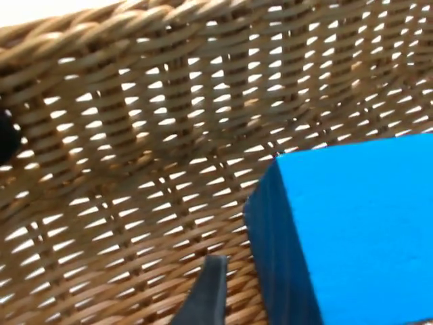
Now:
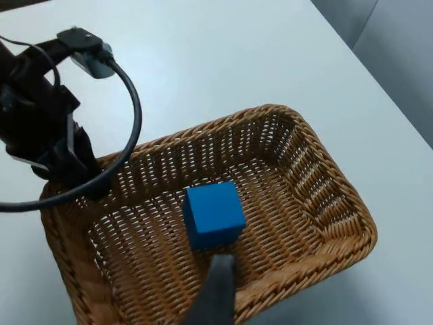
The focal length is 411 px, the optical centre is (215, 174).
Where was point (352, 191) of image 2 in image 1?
out of view
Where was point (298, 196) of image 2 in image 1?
out of view
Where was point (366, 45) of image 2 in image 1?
out of view
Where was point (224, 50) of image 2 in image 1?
out of view
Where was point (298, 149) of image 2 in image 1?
out of view
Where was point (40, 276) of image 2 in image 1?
out of view
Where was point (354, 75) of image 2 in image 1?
out of view
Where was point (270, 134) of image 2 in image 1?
out of view
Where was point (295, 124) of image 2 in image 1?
out of view
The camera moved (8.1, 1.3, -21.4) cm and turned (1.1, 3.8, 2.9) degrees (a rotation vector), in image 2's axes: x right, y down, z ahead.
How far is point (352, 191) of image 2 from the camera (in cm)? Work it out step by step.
In image 1: out of view, so can't triangulate
Estimated depth ≈ 46.8 cm
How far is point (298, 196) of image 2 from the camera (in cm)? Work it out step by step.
In image 1: out of view, so can't triangulate
Estimated depth ≈ 52.7 cm
